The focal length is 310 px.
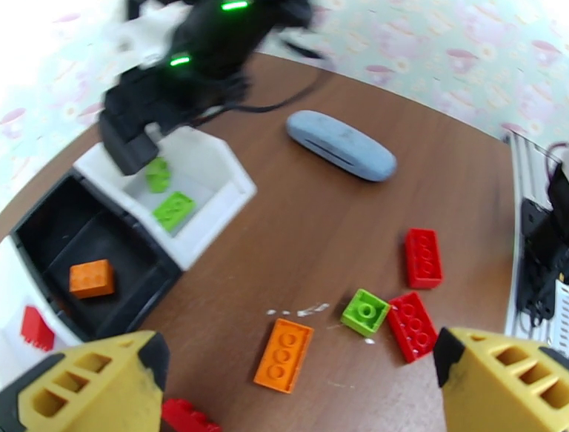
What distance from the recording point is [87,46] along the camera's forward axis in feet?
1.327

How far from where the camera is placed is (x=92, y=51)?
420mm

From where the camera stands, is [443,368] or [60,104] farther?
[60,104]

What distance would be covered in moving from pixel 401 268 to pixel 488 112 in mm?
461

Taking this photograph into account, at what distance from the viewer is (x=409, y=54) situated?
1.777 feet

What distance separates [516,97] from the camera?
45.8 cm

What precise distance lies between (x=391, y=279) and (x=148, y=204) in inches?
11.66

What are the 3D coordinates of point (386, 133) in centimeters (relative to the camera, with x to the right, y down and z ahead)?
(16.0, -13.0, 46.1)

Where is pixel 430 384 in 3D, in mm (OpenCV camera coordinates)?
(136, 161, 236)

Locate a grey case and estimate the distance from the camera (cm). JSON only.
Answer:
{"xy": [341, 146], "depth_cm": 38.0}

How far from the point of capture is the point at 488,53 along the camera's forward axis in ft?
1.444

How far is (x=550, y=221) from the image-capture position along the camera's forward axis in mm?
272

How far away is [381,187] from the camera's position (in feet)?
1.274

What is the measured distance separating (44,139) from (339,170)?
51.3cm

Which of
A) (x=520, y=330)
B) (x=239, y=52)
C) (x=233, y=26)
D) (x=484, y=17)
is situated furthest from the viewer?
(x=484, y=17)

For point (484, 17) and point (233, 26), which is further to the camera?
point (484, 17)

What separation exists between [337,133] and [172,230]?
0.239m

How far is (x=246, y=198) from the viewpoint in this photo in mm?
333
